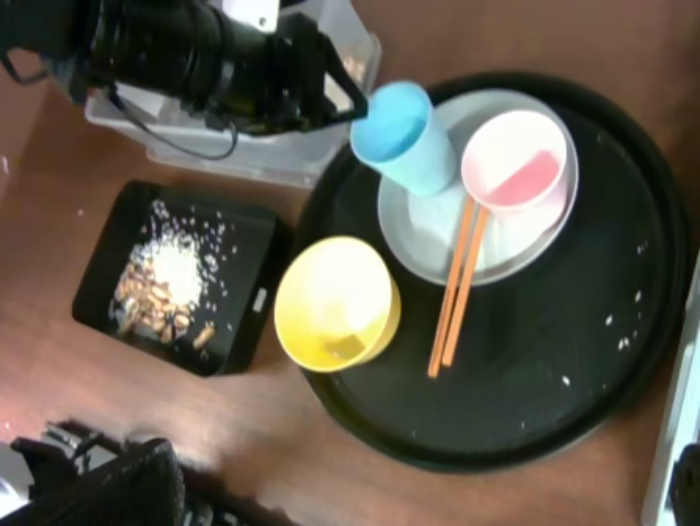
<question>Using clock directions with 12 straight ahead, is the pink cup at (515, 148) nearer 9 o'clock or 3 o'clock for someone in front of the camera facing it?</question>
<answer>9 o'clock.</answer>
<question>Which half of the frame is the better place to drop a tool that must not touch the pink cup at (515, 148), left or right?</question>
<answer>Left.</answer>
